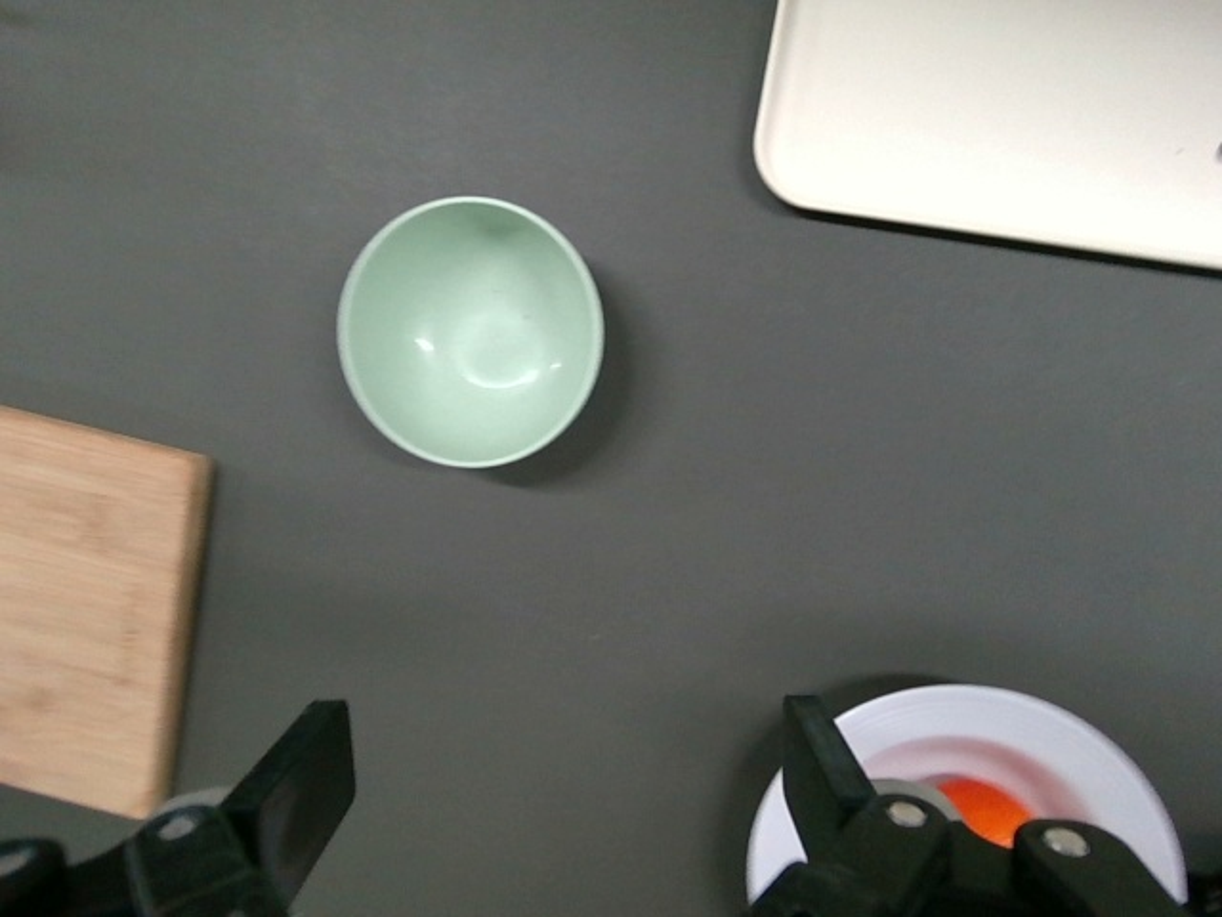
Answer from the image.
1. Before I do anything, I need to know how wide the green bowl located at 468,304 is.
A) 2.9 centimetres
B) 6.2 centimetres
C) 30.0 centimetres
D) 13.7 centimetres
D
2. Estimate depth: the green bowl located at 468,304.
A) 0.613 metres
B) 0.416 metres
B
